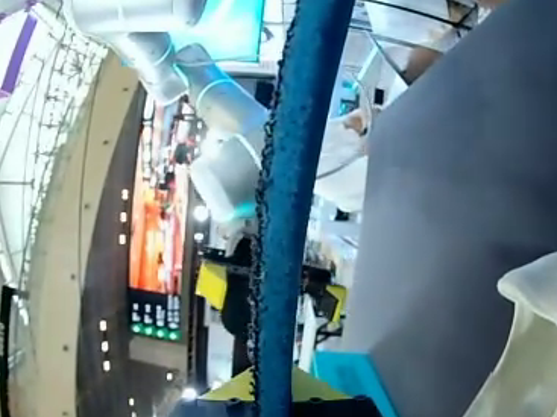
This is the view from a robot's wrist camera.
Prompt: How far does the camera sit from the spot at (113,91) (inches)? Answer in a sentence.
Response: The spot at (113,91) lies at roughly 220 in from the camera.

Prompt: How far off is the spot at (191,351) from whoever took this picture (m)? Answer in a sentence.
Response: In camera coordinates, the spot at (191,351) has a depth of 6.42 m.

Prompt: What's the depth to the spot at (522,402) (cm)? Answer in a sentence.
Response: The estimated depth of the spot at (522,402) from the camera is 15 cm.

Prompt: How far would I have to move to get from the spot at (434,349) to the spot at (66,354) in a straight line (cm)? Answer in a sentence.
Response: The Euclidean distance from the spot at (434,349) to the spot at (66,354) measures 601 cm.

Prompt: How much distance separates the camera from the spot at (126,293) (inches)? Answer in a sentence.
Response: The spot at (126,293) has a depth from the camera of 244 in.

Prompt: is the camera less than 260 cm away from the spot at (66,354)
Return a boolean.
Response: False

